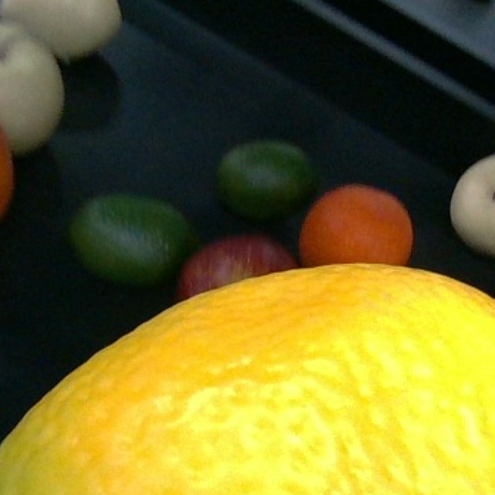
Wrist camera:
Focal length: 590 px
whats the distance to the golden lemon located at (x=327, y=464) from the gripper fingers about 4 centimetres
